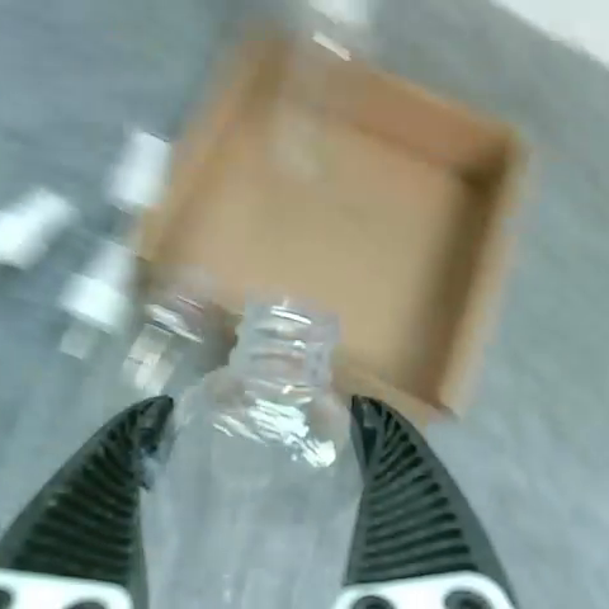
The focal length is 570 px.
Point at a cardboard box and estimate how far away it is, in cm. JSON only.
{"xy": [393, 240], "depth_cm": 30.7}
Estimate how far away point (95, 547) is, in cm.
8.4
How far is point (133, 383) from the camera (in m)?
0.266
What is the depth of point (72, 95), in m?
0.315
